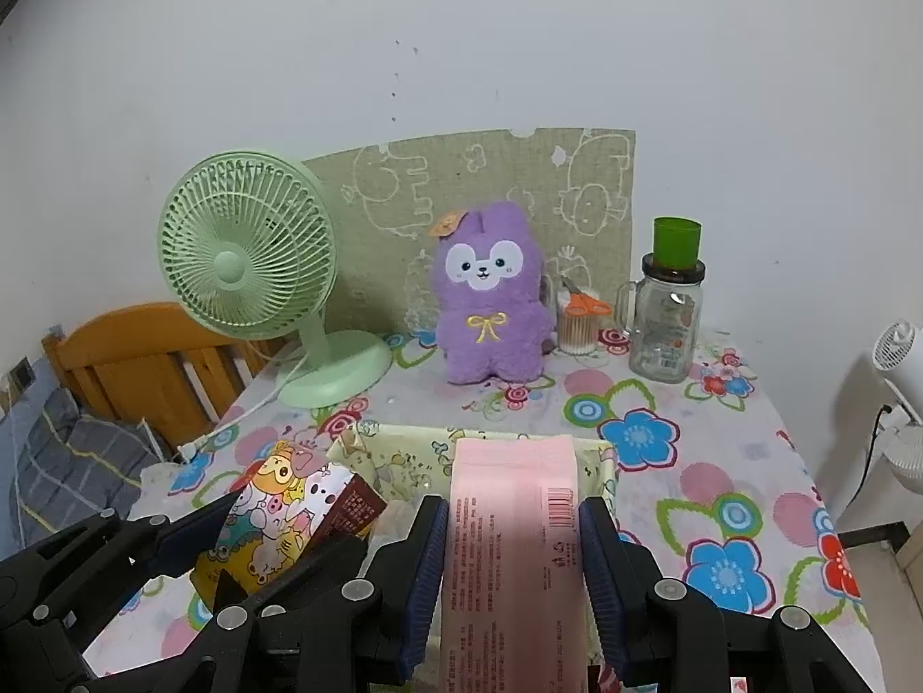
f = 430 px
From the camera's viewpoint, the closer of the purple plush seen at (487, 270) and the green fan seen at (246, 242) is the green fan.
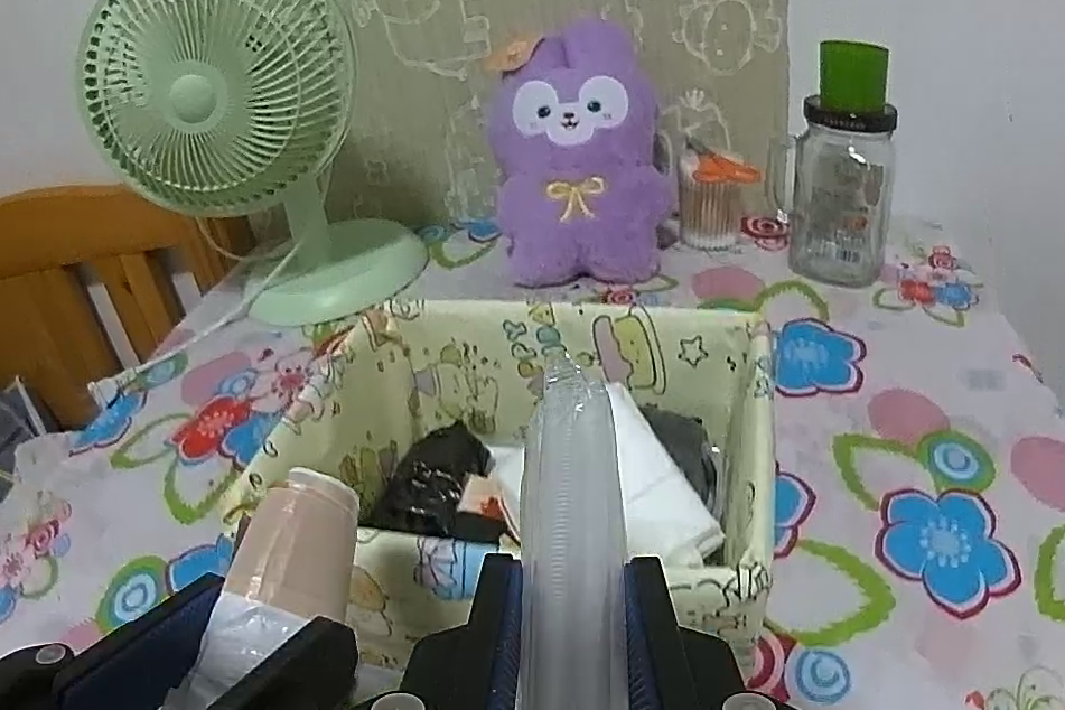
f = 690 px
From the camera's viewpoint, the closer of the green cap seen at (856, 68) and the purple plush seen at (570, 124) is the green cap.
